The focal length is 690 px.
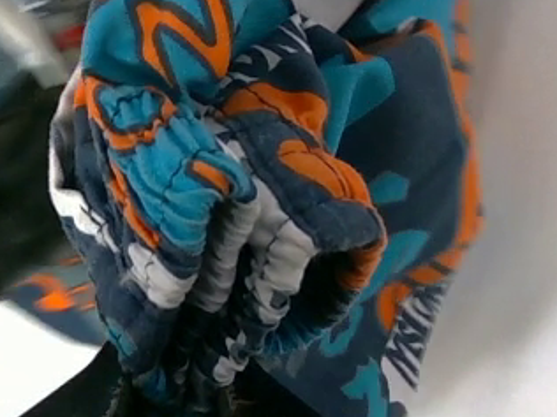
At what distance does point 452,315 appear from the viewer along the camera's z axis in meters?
0.32

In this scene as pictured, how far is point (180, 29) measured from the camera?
102 mm

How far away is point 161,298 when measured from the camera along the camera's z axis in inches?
3.46

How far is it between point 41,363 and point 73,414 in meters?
0.41

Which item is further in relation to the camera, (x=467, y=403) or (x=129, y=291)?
(x=467, y=403)

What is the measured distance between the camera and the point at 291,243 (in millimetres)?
92

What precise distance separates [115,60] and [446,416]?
0.928 feet

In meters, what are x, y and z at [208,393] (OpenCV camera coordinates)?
(-0.009, 0.024, 0.087)

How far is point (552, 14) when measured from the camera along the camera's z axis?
282mm

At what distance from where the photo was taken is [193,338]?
3.78 inches

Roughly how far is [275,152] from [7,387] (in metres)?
0.45

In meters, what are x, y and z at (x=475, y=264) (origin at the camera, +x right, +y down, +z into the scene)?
(0.086, 0.026, 0.313)

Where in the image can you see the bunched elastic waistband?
(217, 187)

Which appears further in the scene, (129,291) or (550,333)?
(550,333)

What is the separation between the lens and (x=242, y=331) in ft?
0.31

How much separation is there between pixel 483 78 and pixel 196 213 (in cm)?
23.6

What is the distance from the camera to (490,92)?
29.6cm
